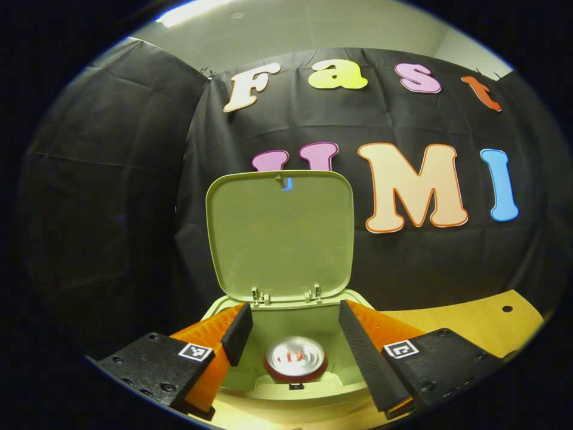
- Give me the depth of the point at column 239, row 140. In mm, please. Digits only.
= 668
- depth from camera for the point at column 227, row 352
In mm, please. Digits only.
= 73
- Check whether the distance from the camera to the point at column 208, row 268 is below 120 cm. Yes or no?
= Yes.
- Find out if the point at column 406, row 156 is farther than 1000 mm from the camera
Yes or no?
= No.
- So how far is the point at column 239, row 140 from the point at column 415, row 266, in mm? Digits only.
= 787
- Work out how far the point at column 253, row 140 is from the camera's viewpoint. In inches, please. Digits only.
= 25.5
